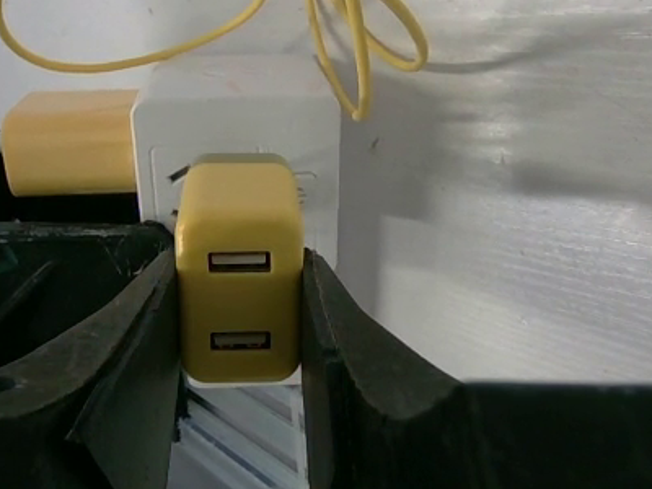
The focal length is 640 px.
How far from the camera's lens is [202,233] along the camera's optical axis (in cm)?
12.6

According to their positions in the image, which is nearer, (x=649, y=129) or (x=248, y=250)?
(x=248, y=250)

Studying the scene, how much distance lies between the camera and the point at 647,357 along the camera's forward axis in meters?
0.18

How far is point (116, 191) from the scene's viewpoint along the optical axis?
0.20 metres

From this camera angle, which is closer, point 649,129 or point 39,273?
point 649,129

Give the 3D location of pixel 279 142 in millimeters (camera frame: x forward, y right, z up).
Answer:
(186, -14, 30)

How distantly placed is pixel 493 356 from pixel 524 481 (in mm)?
188

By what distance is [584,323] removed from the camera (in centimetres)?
18.7

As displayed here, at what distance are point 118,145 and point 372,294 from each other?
110 millimetres

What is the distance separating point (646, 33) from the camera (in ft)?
0.49

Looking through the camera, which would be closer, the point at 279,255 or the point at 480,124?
the point at 279,255

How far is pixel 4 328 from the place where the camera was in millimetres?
189

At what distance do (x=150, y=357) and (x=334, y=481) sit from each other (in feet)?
0.20

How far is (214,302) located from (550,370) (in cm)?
12.7

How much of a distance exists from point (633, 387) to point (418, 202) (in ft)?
0.60

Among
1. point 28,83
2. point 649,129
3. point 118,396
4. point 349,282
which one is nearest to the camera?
point 118,396

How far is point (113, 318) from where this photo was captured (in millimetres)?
100

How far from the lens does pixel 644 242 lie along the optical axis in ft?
0.55

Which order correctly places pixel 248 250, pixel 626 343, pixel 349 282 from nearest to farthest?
pixel 248 250
pixel 626 343
pixel 349 282

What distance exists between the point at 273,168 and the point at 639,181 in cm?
9.0

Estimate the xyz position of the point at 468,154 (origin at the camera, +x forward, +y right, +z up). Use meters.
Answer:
(0.196, 0.043, 0.027)

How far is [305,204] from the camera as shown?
19.5cm

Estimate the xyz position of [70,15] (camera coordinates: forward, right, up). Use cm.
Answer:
(36.3, -15.3, 13.8)
